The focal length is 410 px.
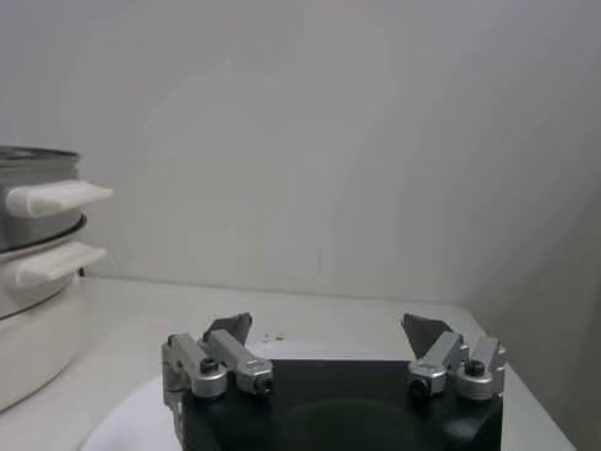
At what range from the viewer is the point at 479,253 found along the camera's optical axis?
0.625m

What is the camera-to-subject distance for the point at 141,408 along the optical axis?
32.6 centimetres

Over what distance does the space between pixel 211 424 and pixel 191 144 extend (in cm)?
56.0

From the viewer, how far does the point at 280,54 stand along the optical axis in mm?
594

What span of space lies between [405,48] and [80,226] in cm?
47.6

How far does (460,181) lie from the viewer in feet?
1.980

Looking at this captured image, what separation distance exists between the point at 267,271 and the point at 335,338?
0.196 m

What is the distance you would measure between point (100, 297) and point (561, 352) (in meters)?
0.738

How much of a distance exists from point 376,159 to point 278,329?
285 millimetres

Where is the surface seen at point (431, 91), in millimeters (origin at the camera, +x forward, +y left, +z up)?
(580, -188, 192)

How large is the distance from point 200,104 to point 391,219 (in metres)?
0.342

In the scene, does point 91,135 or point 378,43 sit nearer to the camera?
point 378,43

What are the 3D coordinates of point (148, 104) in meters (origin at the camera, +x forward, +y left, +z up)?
(0.633, 0.235, 0.186)

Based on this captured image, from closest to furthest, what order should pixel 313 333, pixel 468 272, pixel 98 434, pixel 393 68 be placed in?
1. pixel 98 434
2. pixel 313 333
3. pixel 393 68
4. pixel 468 272

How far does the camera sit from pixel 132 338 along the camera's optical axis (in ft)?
1.619

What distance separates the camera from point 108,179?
66.6 cm

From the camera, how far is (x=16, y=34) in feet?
2.073

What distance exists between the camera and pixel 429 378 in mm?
146

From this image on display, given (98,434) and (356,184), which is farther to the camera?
(356,184)

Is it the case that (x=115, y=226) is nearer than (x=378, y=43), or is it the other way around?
(x=378, y=43)

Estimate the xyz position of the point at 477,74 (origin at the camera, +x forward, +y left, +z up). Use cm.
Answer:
(56.8, -25.1, 21.3)

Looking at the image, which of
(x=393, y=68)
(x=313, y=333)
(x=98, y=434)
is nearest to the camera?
(x=98, y=434)

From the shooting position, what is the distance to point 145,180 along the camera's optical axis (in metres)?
0.659
